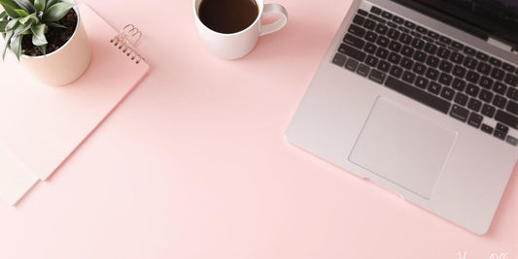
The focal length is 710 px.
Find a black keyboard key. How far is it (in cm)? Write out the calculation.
Position in the image: (418, 94)
Opposite edges: (386, 80), (449, 109)
Apparent size = sqrt((449 - 386)^2 + (109 - 80)^2) = 69 px
Real size ≈ 8.9 cm
Distance from the camera = focal length * real size / apparent size = 710 * 8.9 / 69 = 91.6 cm
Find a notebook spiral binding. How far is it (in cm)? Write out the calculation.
Position in the image: (128, 42)
Opposite edges: (124, 26), (137, 63)
Apparent size = sqrt((137 - 124)^2 + (63 - 26)^2) = 39 px
Real size ≈ 5.2 cm
Distance from the camera = focal length * real size / apparent size = 710 * 5.2 / 39 = 94.7 cm
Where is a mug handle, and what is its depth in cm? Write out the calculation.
Position in the image: (277, 22)
Opposite edges: (266, 34), (280, 5)
Apparent size = sqrt((280 - 266)^2 + (34 - 5)^2) = 32 px
Real size ≈ 4.1 cm
Distance from the camera = focal length * real size / apparent size = 710 * 4.1 / 32 = 91.0 cm
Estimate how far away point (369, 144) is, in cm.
89.8
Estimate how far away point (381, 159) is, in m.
0.892
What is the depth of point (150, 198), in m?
0.887
